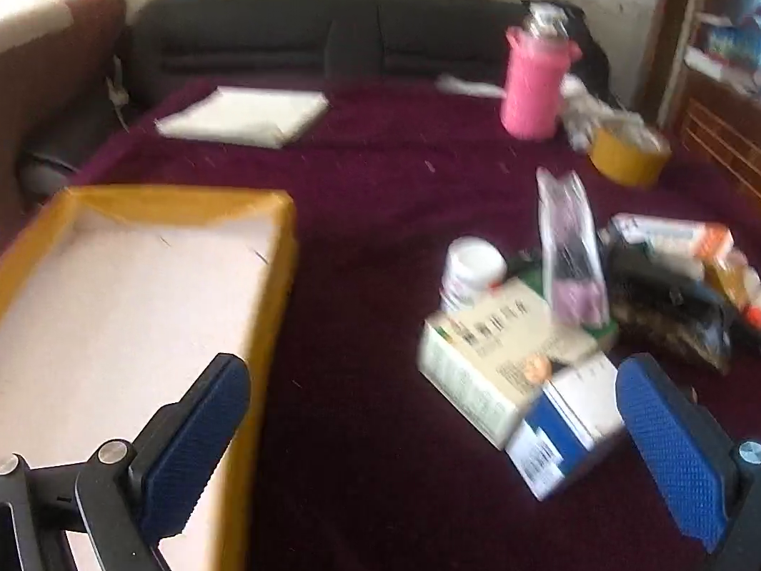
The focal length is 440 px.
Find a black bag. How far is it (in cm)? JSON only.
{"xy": [670, 316], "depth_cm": 24.5}
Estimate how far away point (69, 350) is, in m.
0.189
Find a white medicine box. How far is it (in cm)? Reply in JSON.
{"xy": [491, 359], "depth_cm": 19.3}
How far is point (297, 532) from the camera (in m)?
0.148
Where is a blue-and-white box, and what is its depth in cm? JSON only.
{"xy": [570, 423], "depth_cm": 15.8}
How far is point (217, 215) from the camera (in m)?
0.275
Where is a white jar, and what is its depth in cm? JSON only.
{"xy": [471, 269], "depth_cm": 24.0}
